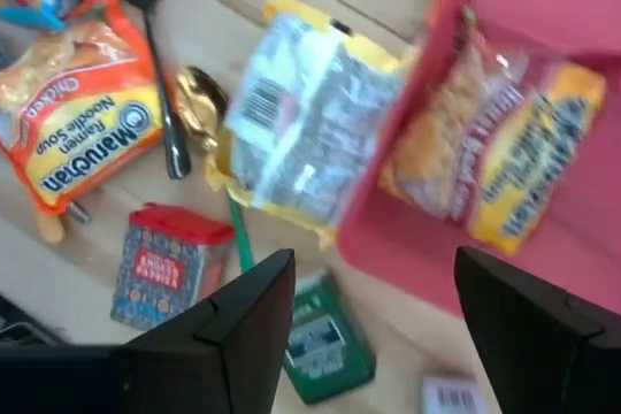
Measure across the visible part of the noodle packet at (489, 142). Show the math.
Actual size ≈ 10.7 cm
Endpoints: (447, 222), (536, 54)
Apparent size = √((536 − 447)² + (222 − 54)²) = 190 px
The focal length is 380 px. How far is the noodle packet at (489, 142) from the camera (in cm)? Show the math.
Distance from the camera = focal length × actual size ÷ apparent size = 380 × 10.7 ÷ 190 = 21.4 cm
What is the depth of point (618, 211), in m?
0.25
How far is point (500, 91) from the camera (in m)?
0.20
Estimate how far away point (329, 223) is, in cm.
24.8
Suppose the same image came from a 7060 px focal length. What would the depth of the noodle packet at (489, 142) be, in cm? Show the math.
Distance from the camera = focal length × actual size ÷ apparent size = 7060 × 10.7 ÷ 190 = 397.6 cm
